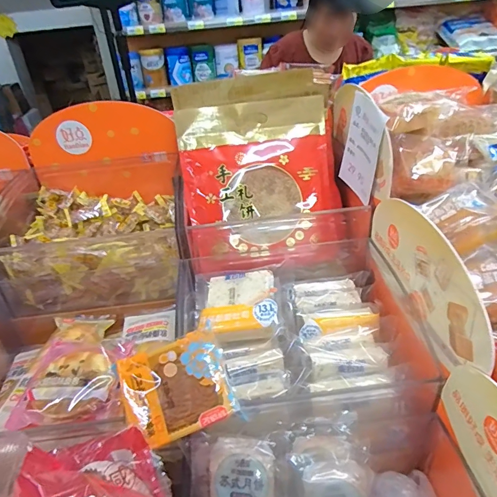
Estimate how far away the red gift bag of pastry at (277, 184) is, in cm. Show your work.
Edges: (183, 197), (335, 180)
True size ≈ 27.0 cm
Size in pixels = sqrt((335 - 183)^2 + (197 - 180)^2) = 153 px
Focal length ≈ 390 px
Distance from the camera = focal length * true size / size in pixels = 390 * 27.0 / 153 = 68.8 cm
